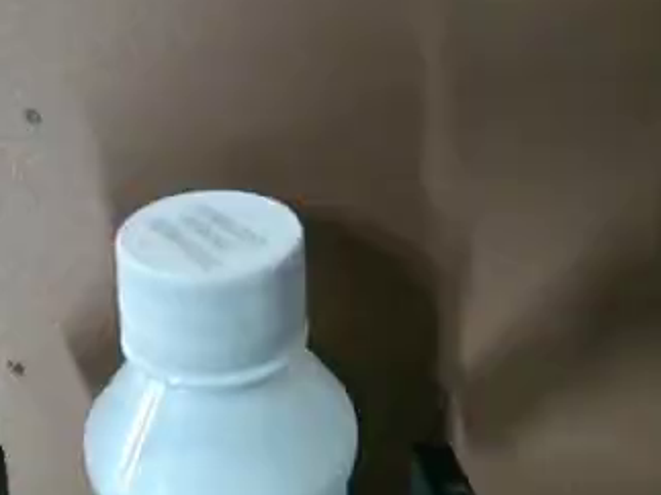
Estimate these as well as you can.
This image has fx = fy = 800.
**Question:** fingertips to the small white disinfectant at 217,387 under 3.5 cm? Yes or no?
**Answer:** No

